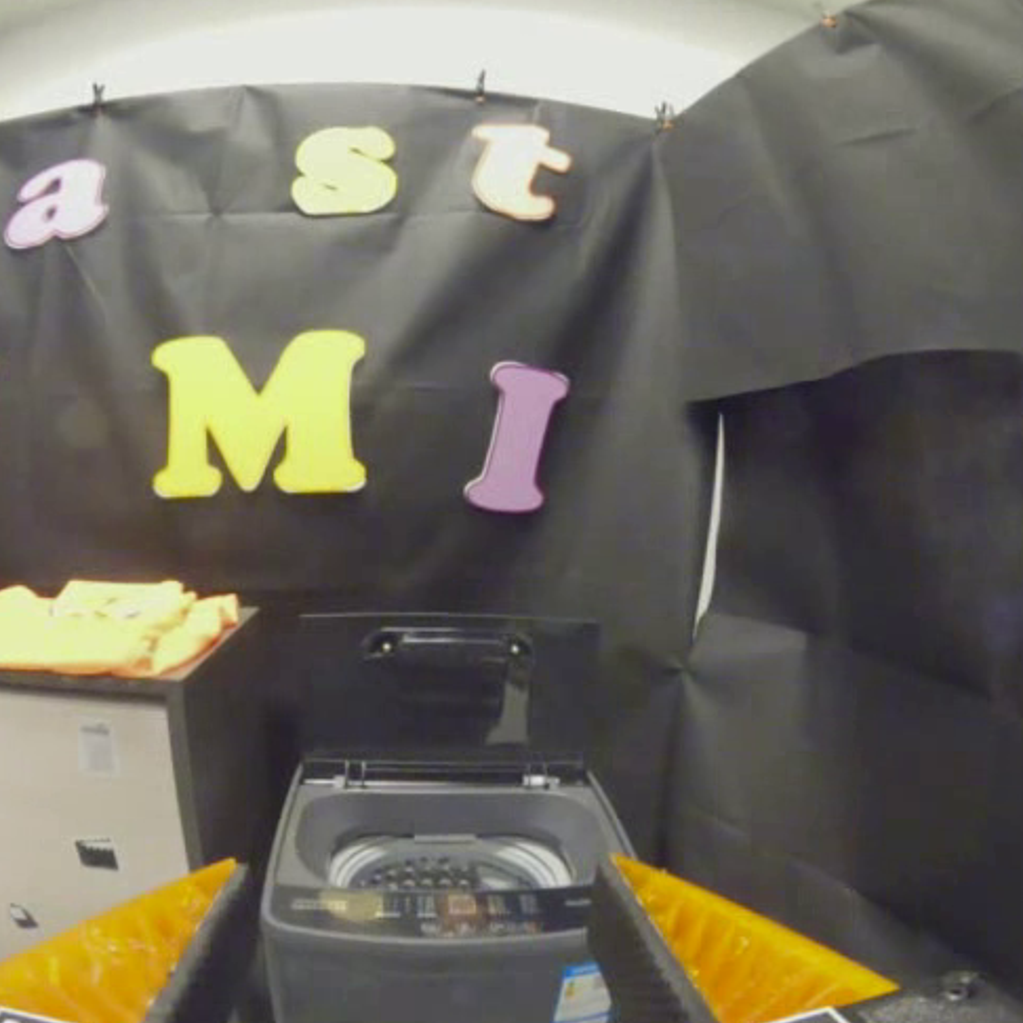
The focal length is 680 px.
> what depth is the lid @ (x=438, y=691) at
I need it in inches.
31.0 inches
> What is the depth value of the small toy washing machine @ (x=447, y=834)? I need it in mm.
779 millimetres
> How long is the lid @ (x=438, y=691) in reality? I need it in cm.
34.1 centimetres
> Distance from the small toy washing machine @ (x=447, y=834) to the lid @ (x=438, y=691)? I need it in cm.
20.3 centimetres
